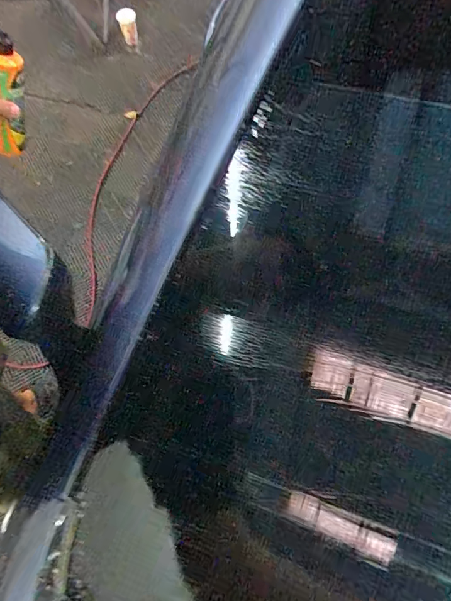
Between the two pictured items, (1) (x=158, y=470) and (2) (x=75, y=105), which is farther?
(2) (x=75, y=105)

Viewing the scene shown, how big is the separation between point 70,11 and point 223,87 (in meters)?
0.849

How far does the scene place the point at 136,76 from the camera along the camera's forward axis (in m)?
1.991

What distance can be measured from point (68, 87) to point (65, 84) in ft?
0.057

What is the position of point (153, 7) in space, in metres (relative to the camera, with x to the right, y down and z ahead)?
(-0.410, -1.652, 2.321)

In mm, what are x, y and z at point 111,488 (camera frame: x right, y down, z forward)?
(-150, 248, 527)

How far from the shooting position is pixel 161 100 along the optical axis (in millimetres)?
2006

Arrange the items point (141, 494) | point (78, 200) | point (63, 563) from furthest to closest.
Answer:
point (78, 200)
point (141, 494)
point (63, 563)

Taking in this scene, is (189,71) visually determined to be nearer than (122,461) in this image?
No

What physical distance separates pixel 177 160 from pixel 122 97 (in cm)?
42.1

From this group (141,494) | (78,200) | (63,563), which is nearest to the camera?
(63,563)

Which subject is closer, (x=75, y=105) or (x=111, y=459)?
(x=111, y=459)

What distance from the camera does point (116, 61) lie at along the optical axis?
1.991 m

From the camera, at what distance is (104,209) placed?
1.807 m

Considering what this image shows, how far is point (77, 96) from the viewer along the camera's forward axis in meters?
1.969

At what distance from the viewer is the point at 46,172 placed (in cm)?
185.2

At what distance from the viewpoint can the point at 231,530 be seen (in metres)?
0.511

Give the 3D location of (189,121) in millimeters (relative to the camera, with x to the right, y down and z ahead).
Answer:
(-175, -872, 1991)

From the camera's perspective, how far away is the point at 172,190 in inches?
75.68

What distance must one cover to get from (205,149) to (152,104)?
0.339m

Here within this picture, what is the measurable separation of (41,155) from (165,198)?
601mm

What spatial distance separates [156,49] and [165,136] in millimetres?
792

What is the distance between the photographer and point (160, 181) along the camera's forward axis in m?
1.944
